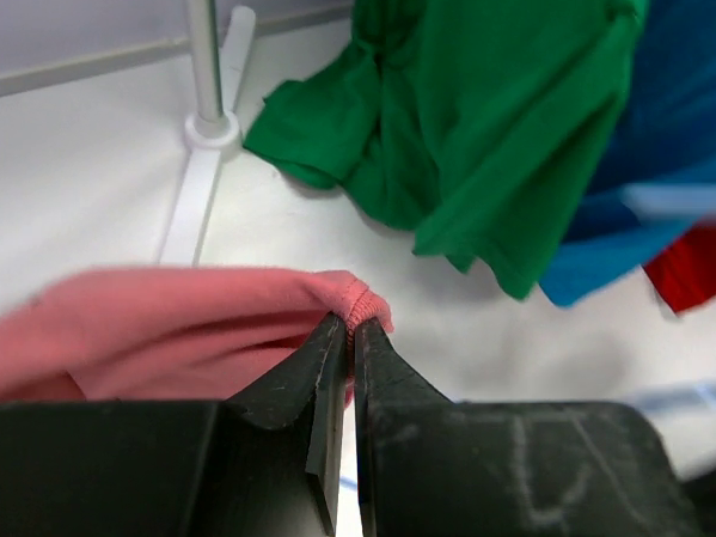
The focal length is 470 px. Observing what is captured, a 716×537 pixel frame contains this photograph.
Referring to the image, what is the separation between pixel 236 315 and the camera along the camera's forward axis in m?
0.158

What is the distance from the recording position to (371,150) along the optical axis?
1.643 ft

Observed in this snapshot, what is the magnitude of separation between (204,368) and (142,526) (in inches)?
6.11

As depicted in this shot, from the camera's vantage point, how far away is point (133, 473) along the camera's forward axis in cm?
3.1

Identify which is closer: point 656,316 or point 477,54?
point 477,54

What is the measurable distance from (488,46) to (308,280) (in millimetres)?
267

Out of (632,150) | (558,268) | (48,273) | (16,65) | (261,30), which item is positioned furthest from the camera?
(261,30)

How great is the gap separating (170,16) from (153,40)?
0.036 meters

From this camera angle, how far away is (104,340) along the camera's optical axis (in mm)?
164

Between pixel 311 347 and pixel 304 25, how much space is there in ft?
2.005

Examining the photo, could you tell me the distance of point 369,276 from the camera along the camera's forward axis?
483 millimetres

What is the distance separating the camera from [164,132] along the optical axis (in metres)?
0.512

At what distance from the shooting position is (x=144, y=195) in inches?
18.82

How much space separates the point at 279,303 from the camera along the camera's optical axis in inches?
5.96

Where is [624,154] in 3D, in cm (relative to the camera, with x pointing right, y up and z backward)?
(16.6, 7.1, -28.5)

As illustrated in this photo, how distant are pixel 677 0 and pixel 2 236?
0.563 metres

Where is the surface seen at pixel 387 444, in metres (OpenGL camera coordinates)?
(0.002, -0.012, -0.033)

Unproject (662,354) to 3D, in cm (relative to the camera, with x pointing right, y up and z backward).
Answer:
(34.0, -9.6, -50.8)

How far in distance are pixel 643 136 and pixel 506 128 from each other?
3.17 inches

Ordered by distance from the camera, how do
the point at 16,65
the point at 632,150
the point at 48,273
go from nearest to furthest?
the point at 632,150 < the point at 48,273 < the point at 16,65

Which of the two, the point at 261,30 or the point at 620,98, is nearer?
the point at 620,98

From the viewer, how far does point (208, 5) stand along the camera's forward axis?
361 mm

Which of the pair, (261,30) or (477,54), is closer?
(477,54)
